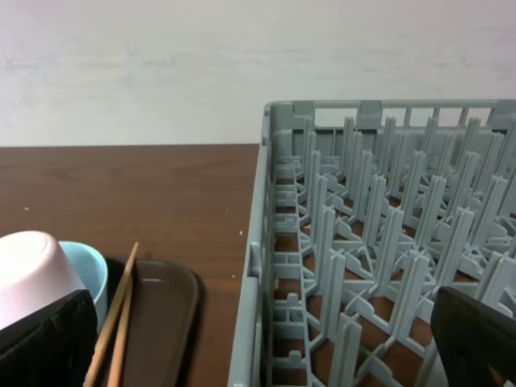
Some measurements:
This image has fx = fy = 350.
In the direction the fingers point, how far is the cup at pixel x=20, y=275 ahead of the jaws? Answer in cm.

About 11 centimetres

From the jaws, how far left or right is the cup at pixel x=20, y=275? Answer in cm.

16 centimetres to the left

